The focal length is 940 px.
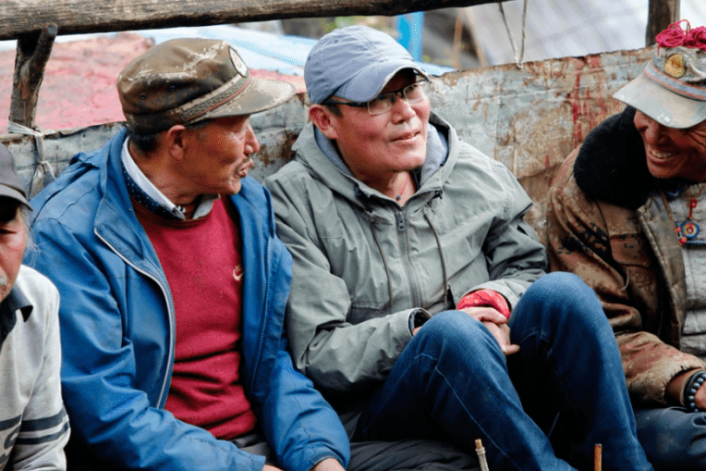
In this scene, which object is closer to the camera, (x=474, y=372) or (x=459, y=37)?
(x=474, y=372)

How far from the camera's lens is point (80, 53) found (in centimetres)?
484

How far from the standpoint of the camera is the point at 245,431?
2786mm

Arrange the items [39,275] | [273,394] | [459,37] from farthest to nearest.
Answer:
[459,37], [273,394], [39,275]

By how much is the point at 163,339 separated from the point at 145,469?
1.17 ft

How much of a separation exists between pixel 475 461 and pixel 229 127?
3.94ft

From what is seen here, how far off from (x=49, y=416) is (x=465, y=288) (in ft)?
4.62

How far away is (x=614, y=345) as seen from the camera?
2.69 meters

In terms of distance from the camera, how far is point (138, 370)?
2.57m

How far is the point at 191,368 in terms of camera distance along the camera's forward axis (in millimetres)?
2693

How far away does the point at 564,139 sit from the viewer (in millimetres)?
3896

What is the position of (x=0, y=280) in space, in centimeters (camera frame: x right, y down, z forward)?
(-78, 10, 207)

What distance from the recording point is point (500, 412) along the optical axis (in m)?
2.59

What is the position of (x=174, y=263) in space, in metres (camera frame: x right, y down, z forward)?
(-0.51, 0.08, 2.68)

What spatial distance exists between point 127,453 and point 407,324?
2.93 feet

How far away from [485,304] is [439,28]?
7925 mm

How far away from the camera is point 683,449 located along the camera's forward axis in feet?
9.50

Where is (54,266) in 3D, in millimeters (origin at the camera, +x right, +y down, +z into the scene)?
(-786, 83, 2463)

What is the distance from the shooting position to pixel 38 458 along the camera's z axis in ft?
7.42

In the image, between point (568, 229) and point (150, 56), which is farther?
point (568, 229)

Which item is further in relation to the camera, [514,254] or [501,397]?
[514,254]

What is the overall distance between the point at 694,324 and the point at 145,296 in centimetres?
187

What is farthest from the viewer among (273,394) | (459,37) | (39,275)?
(459,37)
